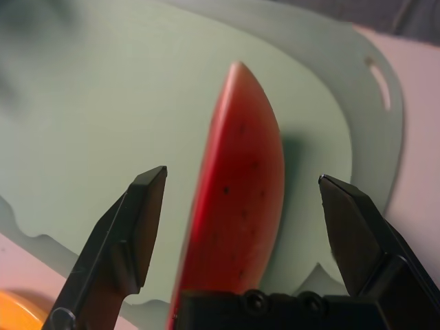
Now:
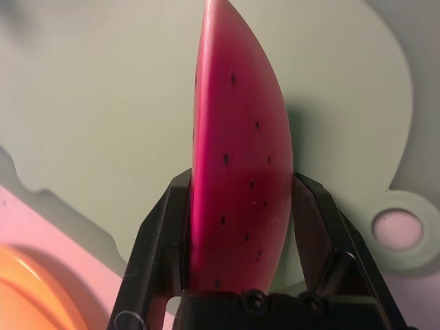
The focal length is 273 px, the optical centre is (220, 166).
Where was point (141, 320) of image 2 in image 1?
on the gripper
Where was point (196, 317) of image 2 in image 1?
on the gripper
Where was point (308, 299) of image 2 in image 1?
on the gripper
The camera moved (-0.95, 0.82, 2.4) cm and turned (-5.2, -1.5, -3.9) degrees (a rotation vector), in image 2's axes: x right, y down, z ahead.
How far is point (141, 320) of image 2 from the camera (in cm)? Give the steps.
Same point in image 1: it moves with the camera, so can't triangulate
Depth by eye ≈ 6.1 cm
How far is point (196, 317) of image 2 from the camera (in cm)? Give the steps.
Same point in image 1: it moves with the camera, so can't triangulate
Depth by eye ≈ 5.7 cm
